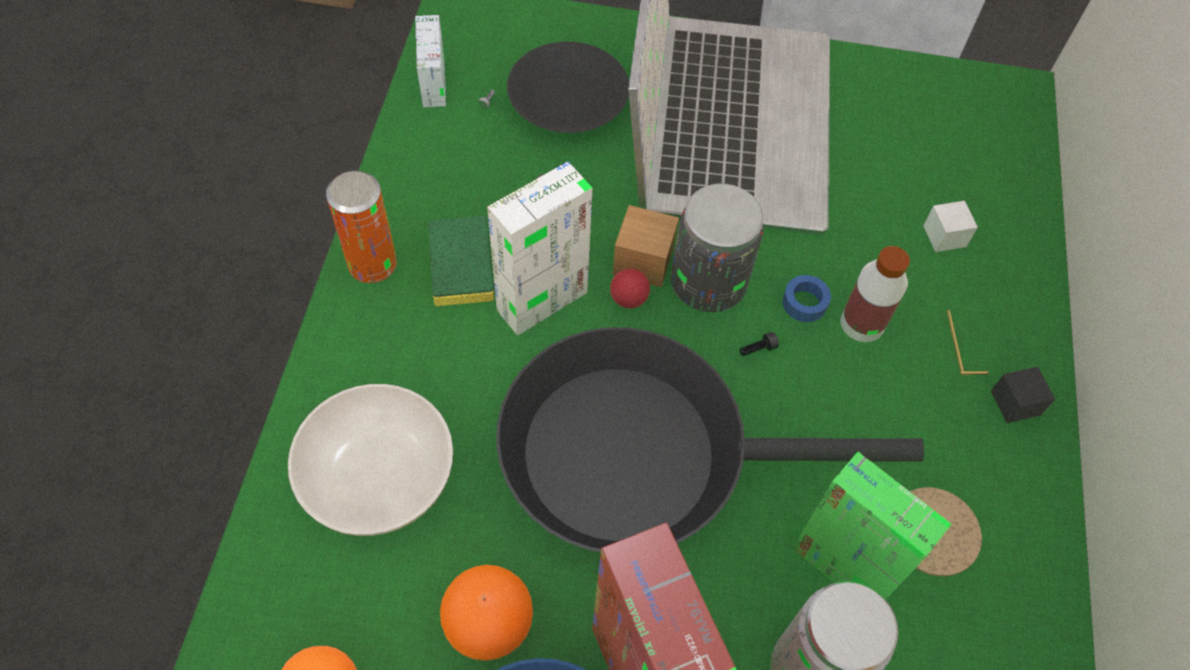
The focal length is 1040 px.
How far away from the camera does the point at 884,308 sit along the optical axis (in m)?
1.060

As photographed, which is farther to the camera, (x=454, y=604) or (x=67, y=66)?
(x=67, y=66)

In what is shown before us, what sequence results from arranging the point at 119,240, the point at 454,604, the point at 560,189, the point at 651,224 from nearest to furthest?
the point at 454,604 → the point at 560,189 → the point at 651,224 → the point at 119,240

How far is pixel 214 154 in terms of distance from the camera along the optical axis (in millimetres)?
2221

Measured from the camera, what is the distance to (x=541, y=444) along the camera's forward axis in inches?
41.05

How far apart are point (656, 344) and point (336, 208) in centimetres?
34.7

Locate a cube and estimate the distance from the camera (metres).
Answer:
(949,226), 1.155 metres

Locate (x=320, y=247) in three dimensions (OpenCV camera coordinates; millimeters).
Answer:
(-556, -176, 2109)

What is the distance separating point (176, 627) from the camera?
1719mm

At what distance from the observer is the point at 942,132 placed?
127.4cm

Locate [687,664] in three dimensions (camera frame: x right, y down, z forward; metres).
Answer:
(0.064, 0.227, 0.719)

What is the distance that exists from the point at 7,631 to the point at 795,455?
4.608 feet

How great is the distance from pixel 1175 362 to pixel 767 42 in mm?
645

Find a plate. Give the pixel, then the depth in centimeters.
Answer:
[568, 87], 128.6 centimeters

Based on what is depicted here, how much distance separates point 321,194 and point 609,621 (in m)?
1.548

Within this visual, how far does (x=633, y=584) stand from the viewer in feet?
2.448

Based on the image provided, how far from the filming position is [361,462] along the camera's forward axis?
1.026 m

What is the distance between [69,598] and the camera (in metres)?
1.737

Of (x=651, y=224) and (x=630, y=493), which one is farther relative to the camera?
(x=651, y=224)
